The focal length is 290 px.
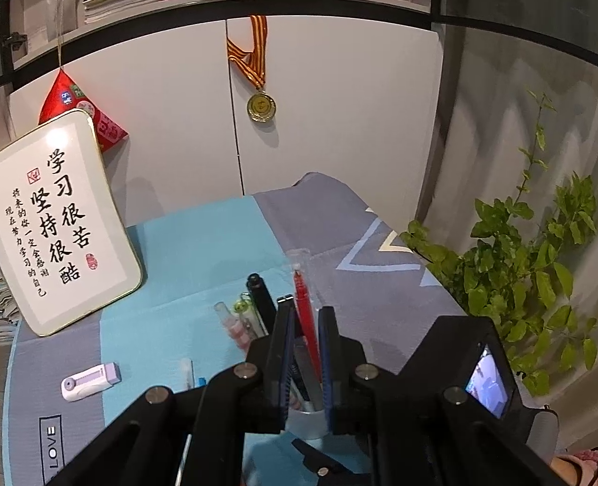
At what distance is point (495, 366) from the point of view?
103 millimetres

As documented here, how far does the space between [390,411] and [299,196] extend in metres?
0.428

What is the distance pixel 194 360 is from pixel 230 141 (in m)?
0.466

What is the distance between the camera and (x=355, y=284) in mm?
325

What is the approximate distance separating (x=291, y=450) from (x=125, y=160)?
595mm

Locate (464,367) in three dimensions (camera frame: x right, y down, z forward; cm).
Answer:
(6.6, 5.0, 9.4)

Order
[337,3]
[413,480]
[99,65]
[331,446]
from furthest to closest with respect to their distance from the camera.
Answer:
[337,3]
[99,65]
[331,446]
[413,480]

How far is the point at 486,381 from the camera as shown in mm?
96

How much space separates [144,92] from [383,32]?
52.4 centimetres

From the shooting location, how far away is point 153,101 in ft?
1.528

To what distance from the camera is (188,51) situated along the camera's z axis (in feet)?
1.409

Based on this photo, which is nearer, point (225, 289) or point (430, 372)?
point (430, 372)

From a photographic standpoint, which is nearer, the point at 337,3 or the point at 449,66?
the point at 337,3

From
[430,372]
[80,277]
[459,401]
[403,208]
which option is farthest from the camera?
[403,208]

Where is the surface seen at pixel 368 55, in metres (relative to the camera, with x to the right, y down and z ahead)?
(0.152, -0.419, 0.534)

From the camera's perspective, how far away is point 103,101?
0.419 m

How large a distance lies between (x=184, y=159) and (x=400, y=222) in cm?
67.7

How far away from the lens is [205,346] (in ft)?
0.871

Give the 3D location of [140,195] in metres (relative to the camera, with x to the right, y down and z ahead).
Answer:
(-0.359, -0.107, 0.577)

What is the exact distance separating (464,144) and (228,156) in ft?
2.139

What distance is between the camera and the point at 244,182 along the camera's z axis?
2.127 ft

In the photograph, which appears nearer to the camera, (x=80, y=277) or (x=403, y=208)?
(x=80, y=277)

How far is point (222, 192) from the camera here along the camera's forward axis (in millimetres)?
648
